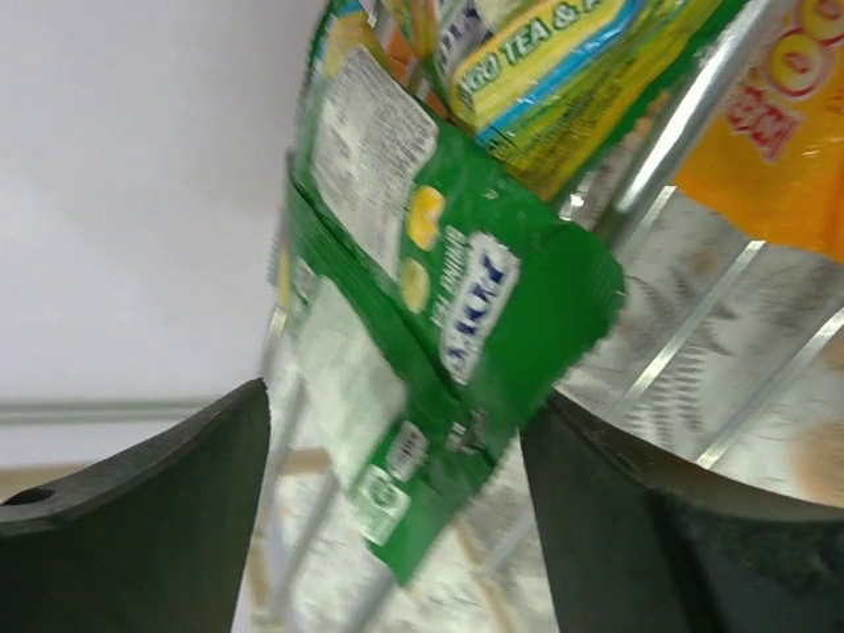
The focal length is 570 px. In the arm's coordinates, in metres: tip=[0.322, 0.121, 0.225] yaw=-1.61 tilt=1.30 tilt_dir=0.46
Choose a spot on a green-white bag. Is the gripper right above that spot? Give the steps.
Green-white bag: pixel (425, 290)
Where the gripper would land: (432, 393)
Error right in the picture ≈ 0.005 m
Error up in the picture ≈ 0.027 m
Picture right, in the arm's axes = (cos(yaw), sin(yaw)) = (cos(-1.61), sin(-1.61)) = (-0.039, -0.999)
Picture up, in the arm's axes = (-sin(yaw), cos(yaw)) = (0.999, -0.039)
Move = error right * picture right + error up * picture up = 0.005 * (-0.039, -0.999) + 0.027 * (0.999, -0.039) = (0.027, -0.006) m
New position = tip + move = (0.322, 0.121) + (0.027, -0.006) = (0.349, 0.115) m
Length of the move = sqrt(0.027^2 + (-0.006)^2) = 0.028 m
Lined up (within 0.02 m)? 0.028 >= 0.02, so no
